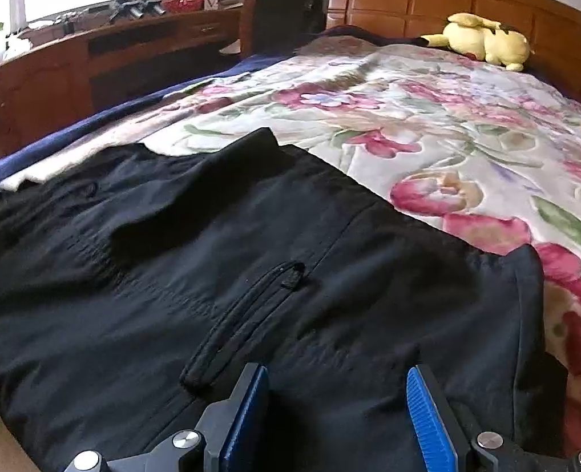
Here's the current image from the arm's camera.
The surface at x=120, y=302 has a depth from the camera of 0.19 m.
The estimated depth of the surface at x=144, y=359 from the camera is 0.16 m.
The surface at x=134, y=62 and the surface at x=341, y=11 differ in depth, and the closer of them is the surface at x=134, y=62.
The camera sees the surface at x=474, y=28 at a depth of 1.26 m.
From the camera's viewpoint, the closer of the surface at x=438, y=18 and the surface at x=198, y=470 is the surface at x=198, y=470.
